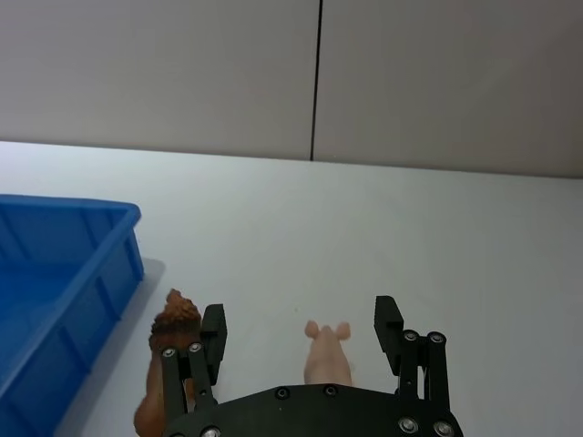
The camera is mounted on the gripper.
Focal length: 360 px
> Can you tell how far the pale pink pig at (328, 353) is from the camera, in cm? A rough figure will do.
roughly 27 centimetres
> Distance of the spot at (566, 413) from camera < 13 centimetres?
nope
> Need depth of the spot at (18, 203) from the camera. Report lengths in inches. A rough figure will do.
roughly 12 inches
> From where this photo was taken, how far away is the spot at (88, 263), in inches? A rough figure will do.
roughly 10 inches
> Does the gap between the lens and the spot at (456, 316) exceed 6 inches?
yep
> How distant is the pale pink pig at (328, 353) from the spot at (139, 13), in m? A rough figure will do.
roughly 0.47 metres
